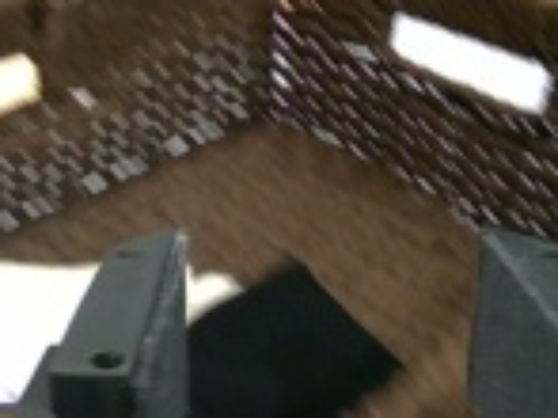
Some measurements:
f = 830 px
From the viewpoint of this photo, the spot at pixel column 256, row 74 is 0.466 m away.
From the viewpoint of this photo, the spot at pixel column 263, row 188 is 0.427 m away.
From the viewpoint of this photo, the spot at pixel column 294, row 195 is 0.424 m away.
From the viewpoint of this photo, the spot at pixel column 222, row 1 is 0.429 m away.
